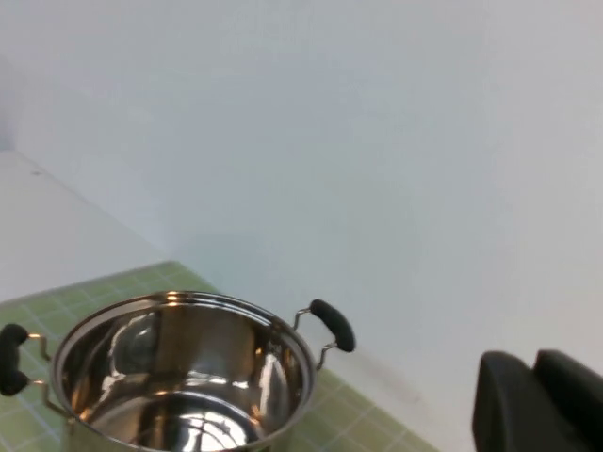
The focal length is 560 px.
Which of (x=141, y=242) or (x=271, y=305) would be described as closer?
(x=271, y=305)

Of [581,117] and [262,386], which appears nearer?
[581,117]

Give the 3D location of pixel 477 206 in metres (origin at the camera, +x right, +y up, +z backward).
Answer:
(0.180, 0.035, -0.568)

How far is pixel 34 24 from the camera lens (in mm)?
1090

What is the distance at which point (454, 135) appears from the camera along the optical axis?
22.30 inches

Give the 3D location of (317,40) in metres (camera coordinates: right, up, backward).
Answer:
(0.025, 0.231, -0.654)

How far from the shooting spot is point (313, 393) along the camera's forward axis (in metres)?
0.50

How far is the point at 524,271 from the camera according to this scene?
1.808 ft

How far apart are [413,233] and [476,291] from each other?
0.299 feet

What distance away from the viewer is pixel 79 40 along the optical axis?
3.270 ft

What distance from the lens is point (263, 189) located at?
775mm

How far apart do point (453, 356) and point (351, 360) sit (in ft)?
0.49

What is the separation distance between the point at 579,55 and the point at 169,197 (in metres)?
0.64

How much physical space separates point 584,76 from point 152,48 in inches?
24.58

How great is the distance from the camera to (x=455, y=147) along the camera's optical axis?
22.39 inches

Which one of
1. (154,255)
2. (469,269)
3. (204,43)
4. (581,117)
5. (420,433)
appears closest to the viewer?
(581,117)

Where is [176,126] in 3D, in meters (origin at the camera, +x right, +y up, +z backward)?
(-0.185, 0.177, -0.876)

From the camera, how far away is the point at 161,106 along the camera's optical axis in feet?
2.92

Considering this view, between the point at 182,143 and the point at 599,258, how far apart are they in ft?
1.98

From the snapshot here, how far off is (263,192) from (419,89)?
274 mm

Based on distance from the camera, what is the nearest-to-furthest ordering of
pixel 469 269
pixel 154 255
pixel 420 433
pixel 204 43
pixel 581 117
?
1. pixel 581 117
2. pixel 469 269
3. pixel 420 433
4. pixel 204 43
5. pixel 154 255

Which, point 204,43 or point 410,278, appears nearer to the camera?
point 410,278

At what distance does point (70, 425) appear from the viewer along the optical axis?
446 mm
